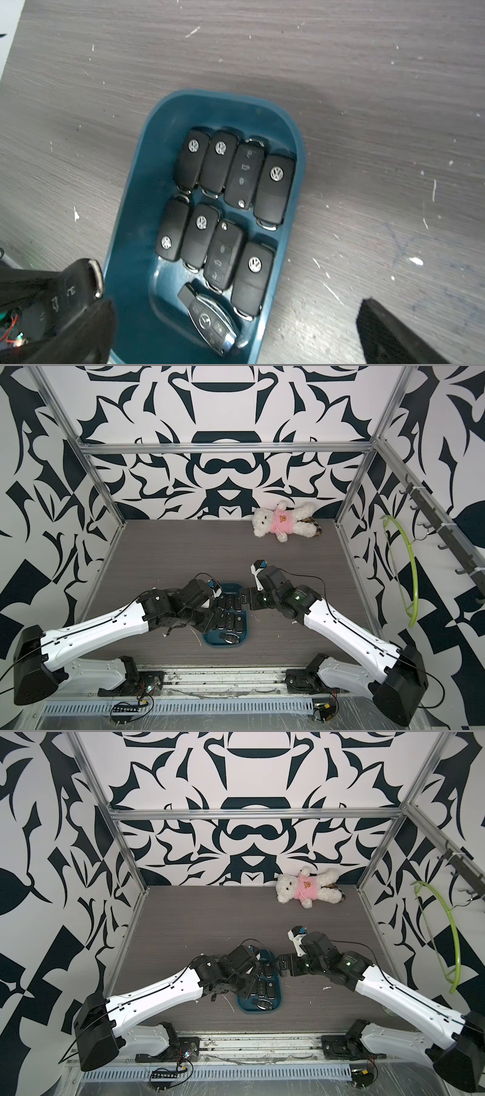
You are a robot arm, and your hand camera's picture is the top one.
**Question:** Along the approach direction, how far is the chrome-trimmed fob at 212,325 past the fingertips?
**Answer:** Approx. 9.7 cm.

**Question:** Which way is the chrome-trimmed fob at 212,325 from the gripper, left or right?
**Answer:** left

